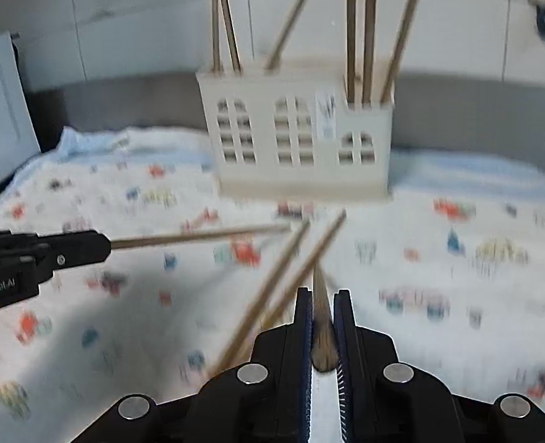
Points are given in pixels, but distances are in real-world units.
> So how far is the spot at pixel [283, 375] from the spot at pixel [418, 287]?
Around 23.8 centimetres
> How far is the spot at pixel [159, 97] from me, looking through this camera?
Around 53.5 centimetres
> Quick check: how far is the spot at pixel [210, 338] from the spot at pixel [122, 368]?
Around 7.4 centimetres
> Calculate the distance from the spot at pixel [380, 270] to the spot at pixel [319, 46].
Around 30.1 centimetres
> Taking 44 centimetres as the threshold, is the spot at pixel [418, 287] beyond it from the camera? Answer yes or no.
No
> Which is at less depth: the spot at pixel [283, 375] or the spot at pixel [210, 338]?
The spot at pixel [283, 375]
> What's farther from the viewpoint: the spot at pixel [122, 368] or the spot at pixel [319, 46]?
The spot at pixel [319, 46]
